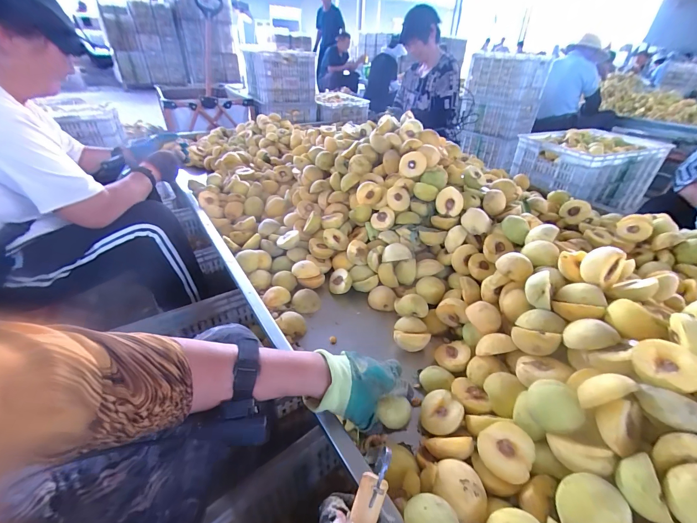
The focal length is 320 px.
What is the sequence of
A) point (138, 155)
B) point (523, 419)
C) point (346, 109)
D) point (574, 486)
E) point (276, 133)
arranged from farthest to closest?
point (346, 109) > point (276, 133) > point (138, 155) > point (523, 419) > point (574, 486)

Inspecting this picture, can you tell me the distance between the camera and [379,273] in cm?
68.6

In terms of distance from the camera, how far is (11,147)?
649 millimetres

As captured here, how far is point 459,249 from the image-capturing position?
0.654 metres

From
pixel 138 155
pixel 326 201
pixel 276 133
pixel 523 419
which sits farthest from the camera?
pixel 276 133

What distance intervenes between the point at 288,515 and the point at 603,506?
496mm

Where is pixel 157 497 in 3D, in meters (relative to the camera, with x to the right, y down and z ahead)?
(-0.201, 0.249, 0.333)

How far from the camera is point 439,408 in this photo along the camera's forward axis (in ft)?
1.485

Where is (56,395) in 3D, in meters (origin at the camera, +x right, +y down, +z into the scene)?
(-0.227, 0.105, 0.246)

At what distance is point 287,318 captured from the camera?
0.584m

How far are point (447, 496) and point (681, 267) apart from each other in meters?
0.758

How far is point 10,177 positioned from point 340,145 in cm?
74.7

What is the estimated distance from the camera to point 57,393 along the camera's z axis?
246 millimetres

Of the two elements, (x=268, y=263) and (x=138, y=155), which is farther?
(x=138, y=155)

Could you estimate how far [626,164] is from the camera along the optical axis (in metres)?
1.244

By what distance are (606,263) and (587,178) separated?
946 mm

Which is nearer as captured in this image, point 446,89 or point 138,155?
point 138,155

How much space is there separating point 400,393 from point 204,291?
78.9 cm

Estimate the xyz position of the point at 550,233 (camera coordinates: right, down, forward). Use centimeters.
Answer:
(37.8, -5.2, 59.2)

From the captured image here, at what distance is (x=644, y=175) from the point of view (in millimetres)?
1348

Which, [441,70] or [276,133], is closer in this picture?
[276,133]

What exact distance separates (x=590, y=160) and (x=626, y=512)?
1.245 metres

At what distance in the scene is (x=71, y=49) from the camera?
2.485 feet
